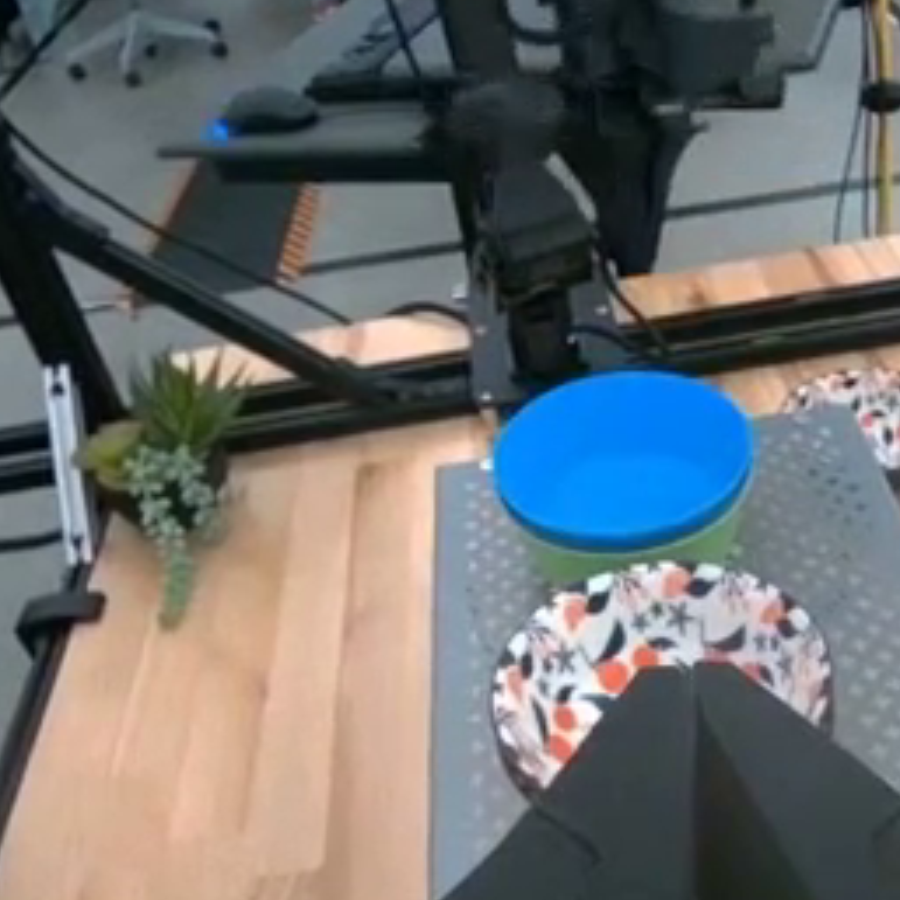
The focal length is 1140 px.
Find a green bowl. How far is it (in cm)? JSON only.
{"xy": [558, 551], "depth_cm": 49.0}
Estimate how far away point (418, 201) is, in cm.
334.2
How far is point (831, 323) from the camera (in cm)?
95.9
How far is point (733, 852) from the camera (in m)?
0.083
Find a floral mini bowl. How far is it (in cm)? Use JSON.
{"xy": [656, 614], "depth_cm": 43.4}
